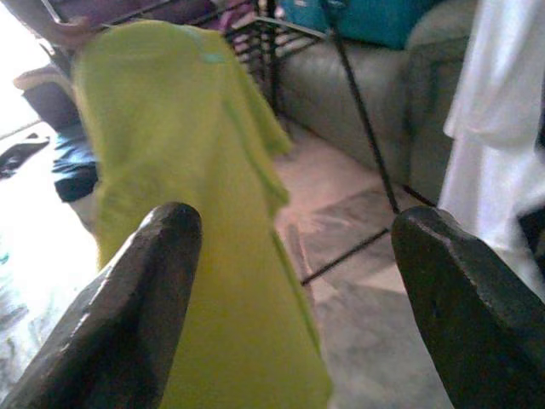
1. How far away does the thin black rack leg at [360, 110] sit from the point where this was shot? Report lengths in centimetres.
~86.0 cm
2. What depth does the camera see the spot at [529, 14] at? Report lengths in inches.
~15.0 in
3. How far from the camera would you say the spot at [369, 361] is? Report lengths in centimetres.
~77.6 cm
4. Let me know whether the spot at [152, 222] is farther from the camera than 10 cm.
nope
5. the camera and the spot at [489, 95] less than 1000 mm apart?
yep
